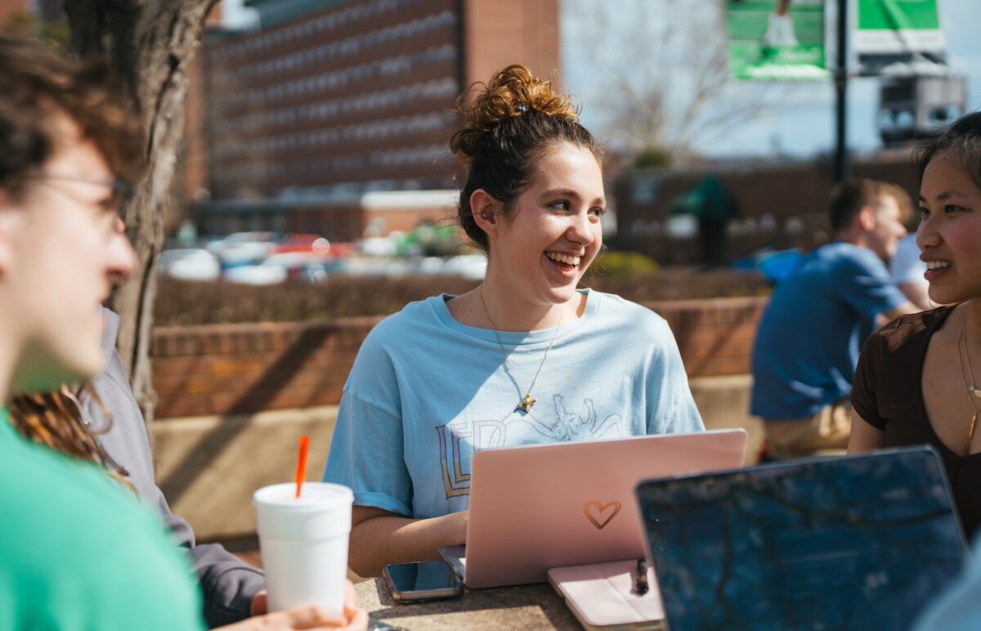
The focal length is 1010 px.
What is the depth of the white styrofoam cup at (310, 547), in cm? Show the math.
Edges: (306, 482), (306, 606)
Physical size ≈ 16.6 cm
Size in the image = 606 − 482 = 124 px
Distance = focal length × physical size ÷ size in the image = 1010 × 16.6 ÷ 124 = 135.2 cm
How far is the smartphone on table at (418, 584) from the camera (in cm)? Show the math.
Edges: (386, 585), (461, 579)
Physical size ≈ 14.4 cm
Size in the image = √((461 − 386)² + (585 − 579)²) = 75 px
Distance = focal length × physical size ÷ size in the image = 1010 × 14.4 ÷ 75 = 193.9 cm
